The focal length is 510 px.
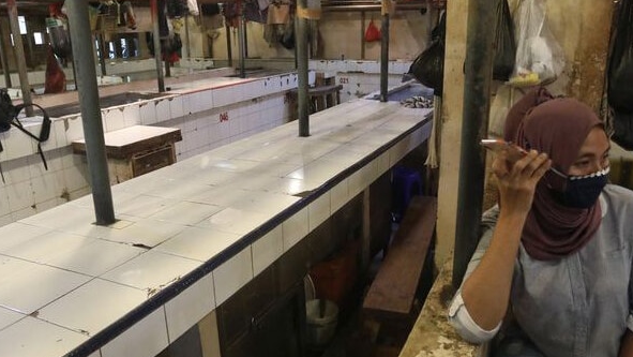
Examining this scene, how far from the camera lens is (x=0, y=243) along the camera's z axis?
2.75 metres

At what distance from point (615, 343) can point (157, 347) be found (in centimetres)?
191

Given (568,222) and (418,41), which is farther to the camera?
(418,41)

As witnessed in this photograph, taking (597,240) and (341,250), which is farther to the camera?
(341,250)

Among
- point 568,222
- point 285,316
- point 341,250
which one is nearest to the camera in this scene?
point 568,222

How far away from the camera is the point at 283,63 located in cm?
1254

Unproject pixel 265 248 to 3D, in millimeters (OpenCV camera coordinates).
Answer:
(-295, 402, 2940)

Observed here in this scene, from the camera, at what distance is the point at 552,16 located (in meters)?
2.56

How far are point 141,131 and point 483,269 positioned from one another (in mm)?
4723

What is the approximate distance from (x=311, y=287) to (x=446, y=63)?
2.64 meters

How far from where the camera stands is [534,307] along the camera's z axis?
1.99 m

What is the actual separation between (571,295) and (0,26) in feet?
22.9

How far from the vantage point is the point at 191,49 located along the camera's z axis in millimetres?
14560

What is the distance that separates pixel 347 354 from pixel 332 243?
1.03 metres

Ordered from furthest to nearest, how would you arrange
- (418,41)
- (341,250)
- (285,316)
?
(418,41) → (341,250) → (285,316)

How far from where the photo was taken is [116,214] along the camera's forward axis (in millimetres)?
3096

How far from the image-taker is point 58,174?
5432 mm

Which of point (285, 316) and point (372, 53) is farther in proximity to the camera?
point (372, 53)

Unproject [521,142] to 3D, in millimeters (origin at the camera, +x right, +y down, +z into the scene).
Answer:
(770, -137, 1901)

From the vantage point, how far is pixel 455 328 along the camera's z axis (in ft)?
6.58

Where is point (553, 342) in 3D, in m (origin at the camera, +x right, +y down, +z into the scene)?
(0.96, 0.66, 2.03)

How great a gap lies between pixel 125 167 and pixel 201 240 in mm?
2619

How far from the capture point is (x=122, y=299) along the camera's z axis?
217cm
